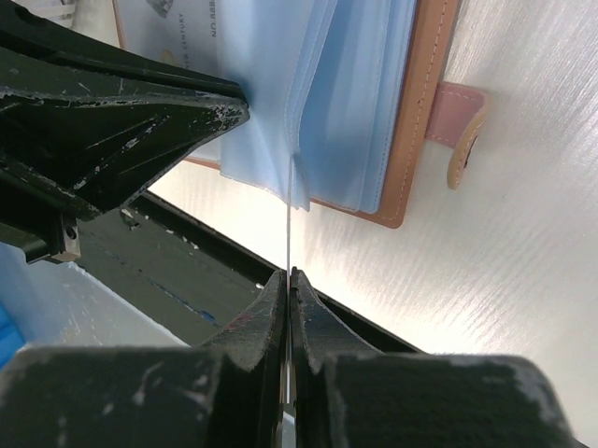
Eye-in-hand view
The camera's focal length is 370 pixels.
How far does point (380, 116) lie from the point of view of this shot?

13.8 cm

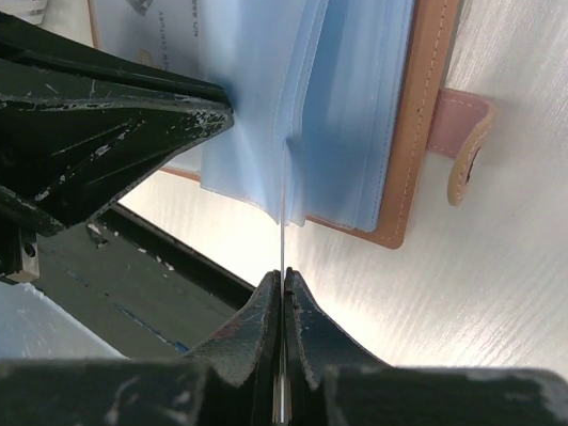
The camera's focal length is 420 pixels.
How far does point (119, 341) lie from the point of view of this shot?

32.2 cm

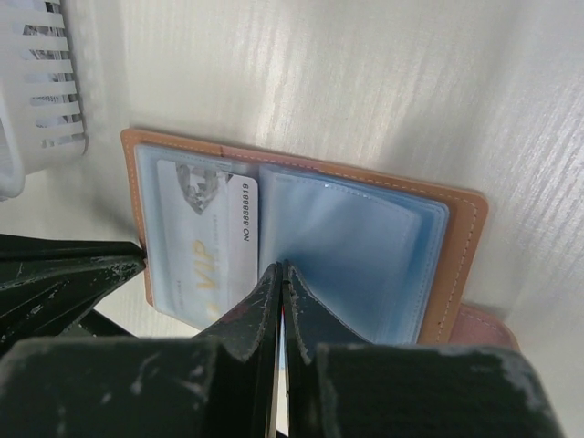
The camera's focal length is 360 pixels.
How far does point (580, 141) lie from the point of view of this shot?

9.7 cm

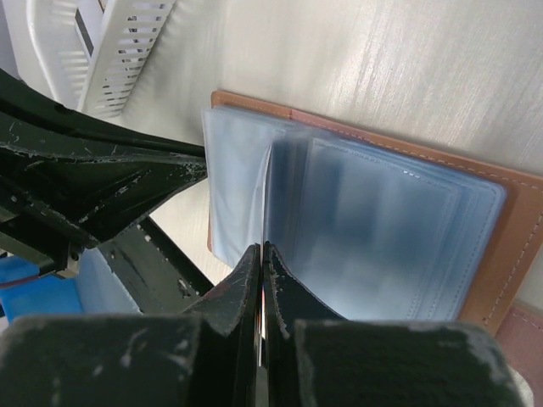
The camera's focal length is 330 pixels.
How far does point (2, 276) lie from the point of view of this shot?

55.5 cm

